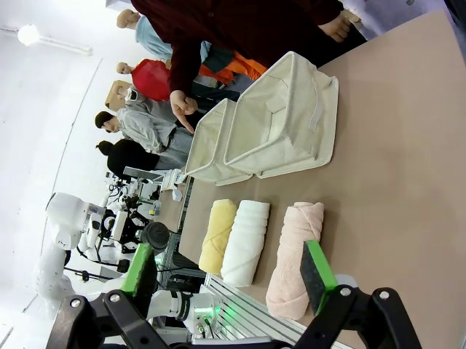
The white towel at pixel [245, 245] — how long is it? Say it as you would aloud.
Twenty-one centimetres
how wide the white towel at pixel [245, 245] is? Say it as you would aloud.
Eight centimetres
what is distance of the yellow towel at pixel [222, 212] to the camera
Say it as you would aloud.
Seventy-seven centimetres
